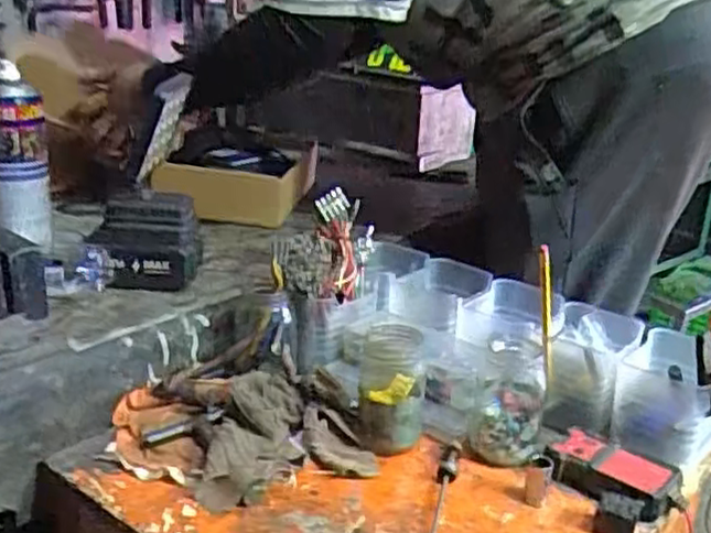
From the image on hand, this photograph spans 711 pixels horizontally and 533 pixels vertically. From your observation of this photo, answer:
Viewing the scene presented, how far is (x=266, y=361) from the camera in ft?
2.705

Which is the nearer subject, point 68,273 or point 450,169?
point 68,273

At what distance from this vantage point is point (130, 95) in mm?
986

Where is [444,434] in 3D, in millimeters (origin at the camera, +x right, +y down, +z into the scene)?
(83, 156, 741)

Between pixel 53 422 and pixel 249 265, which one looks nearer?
pixel 53 422

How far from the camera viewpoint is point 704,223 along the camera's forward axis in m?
2.424

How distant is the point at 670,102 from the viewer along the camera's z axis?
85.1 cm

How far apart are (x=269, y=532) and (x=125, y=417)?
0.674 feet

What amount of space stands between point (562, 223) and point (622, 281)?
13.0cm

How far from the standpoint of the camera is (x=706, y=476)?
0.743 m

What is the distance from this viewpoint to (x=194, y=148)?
1.251 m

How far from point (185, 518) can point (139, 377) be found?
18.0 cm

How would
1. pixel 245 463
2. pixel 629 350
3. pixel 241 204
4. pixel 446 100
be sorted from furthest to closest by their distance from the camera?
pixel 446 100, pixel 241 204, pixel 629 350, pixel 245 463

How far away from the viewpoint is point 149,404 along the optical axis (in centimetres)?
76.8

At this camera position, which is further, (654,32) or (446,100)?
(446,100)

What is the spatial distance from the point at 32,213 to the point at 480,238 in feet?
1.900

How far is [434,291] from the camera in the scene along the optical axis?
2.967ft

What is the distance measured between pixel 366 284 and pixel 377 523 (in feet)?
1.000

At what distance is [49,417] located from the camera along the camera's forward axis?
0.710 m

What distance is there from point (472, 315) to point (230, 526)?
1.073ft

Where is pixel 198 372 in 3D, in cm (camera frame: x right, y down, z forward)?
(-15.7, 10.7, 81.0)

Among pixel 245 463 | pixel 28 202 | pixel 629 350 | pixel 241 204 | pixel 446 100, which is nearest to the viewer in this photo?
pixel 245 463

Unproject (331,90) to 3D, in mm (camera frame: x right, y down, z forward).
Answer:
(-43, -315, 1433)
